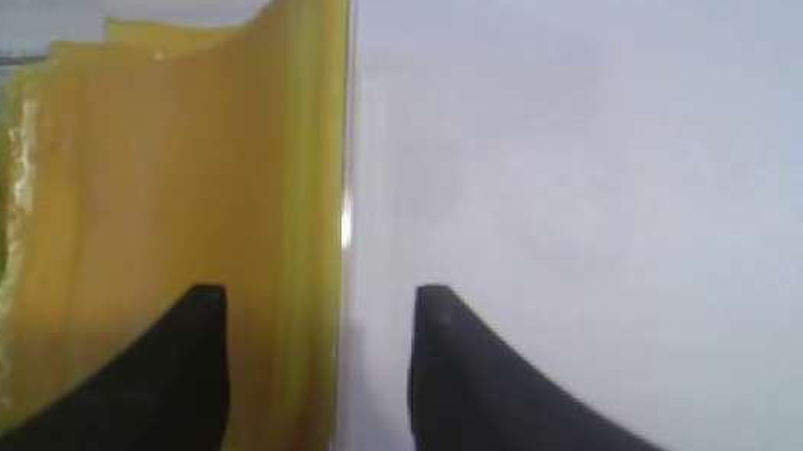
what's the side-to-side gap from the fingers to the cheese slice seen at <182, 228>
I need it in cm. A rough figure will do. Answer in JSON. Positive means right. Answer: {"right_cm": -3}
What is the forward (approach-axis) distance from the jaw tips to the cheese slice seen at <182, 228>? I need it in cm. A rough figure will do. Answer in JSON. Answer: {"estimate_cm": 4}
